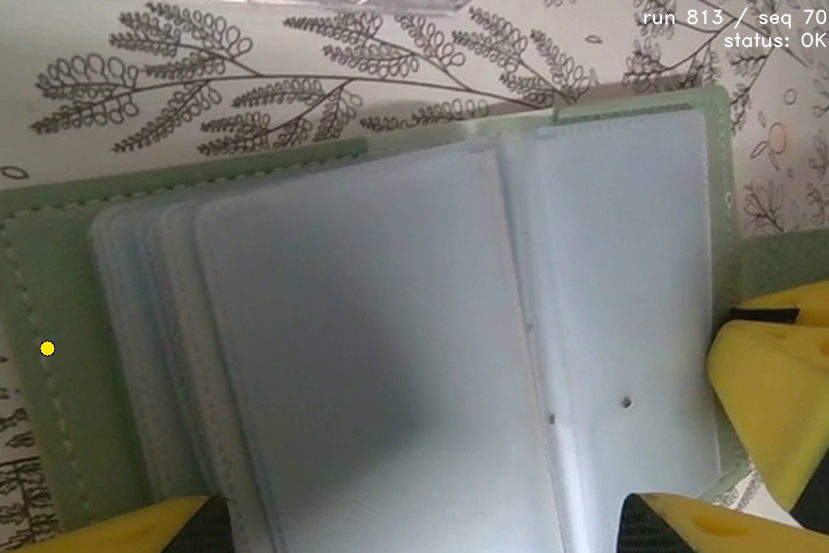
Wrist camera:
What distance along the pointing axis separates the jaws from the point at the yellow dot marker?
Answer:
about 0.009 meters
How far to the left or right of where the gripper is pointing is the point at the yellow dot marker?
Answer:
left 0.053 meters
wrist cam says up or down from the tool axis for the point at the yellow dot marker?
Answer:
up
